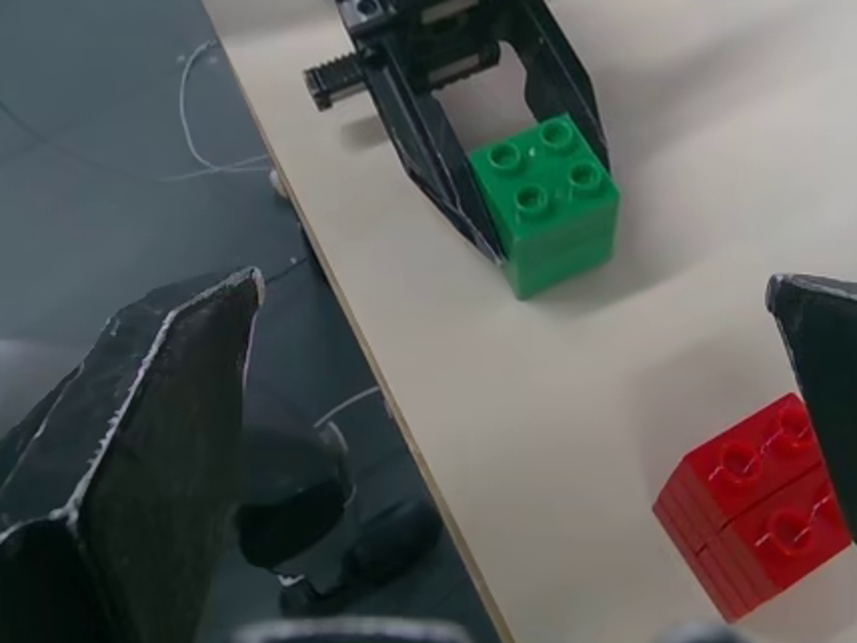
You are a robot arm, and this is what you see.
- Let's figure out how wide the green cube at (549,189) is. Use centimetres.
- Around 3.3 cm
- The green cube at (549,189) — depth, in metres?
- Around 0.210 m
